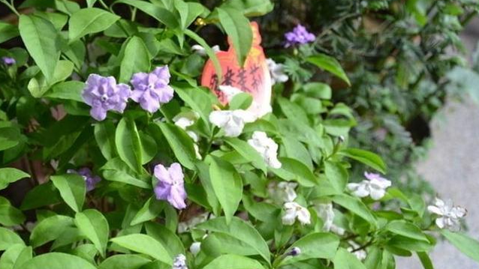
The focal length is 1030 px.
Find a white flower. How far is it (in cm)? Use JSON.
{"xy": [231, 121], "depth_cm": 91.5}
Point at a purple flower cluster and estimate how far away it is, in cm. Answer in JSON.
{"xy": [121, 93], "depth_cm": 86.2}
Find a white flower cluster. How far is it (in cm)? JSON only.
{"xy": [289, 203], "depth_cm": 94.2}
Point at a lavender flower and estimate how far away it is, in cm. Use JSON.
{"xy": [104, 95], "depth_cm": 85.9}
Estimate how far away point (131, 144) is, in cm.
87.4
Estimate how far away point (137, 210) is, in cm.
89.3
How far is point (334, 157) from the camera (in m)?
1.031
